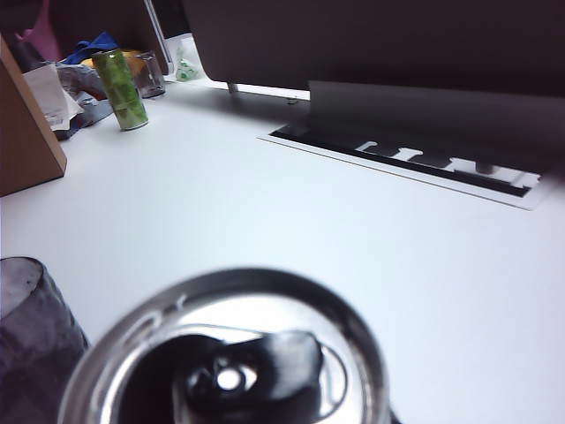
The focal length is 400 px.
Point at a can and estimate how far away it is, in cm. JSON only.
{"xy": [120, 88], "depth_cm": 74.7}
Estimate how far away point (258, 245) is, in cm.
36.2
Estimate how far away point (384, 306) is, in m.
0.270
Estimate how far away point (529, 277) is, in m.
0.266
